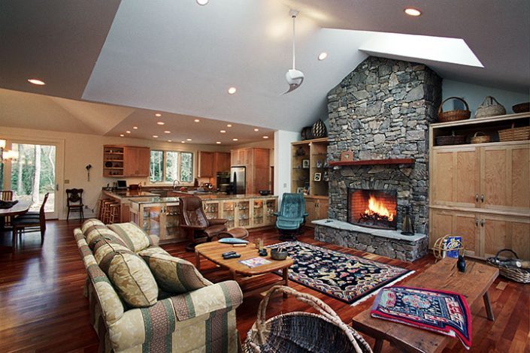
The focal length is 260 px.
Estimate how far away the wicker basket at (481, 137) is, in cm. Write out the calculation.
Edge pixels: (470, 138), (490, 138)
True span parallel to the image plane ≈ 32.6 cm
Apparent span = 490 − 470 = 20 px
Depth = focal length × true span ÷ apparent span = 260 × 32.6 ÷ 20 = 423.8 cm
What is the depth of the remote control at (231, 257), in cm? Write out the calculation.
Edge pixels: (222, 257), (240, 255)
True span parallel to the image plane ≈ 21.6 cm
Apparent span = √((240 − 222)² + (257 − 255)²) = 18 px
Depth = focal length × true span ÷ apparent span = 260 × 21.6 ÷ 18 = 312.0 cm
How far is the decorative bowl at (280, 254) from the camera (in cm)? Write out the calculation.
Edge pixels: (270, 253), (288, 253)
True span parallel to the image plane ≈ 20.6 cm
Apparent span = 288 − 270 = 18 px
Depth = focal length × true span ÷ apparent span = 260 × 20.6 ÷ 18 = 297.6 cm
